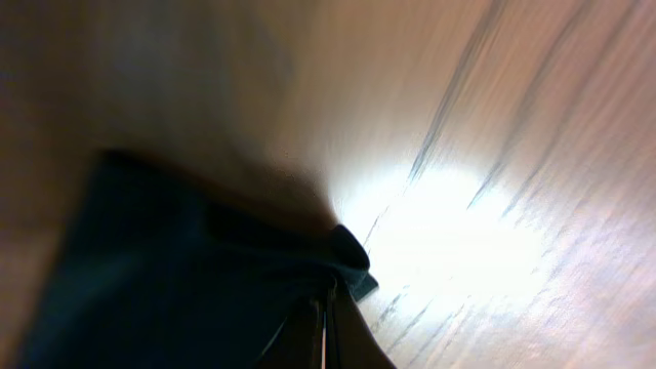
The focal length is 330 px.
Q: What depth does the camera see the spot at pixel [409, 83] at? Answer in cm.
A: The spot at pixel [409, 83] sits about 10.8cm away.
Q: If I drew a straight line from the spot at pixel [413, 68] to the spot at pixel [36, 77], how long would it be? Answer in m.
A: I get 0.113m.
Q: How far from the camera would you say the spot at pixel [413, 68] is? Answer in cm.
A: Roughly 10.6cm.
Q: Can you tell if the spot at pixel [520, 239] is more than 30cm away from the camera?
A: no
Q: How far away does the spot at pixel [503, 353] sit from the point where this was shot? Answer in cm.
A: I'd estimate 15.1cm.
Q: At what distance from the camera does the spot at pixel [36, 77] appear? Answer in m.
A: I'd estimate 0.096m.
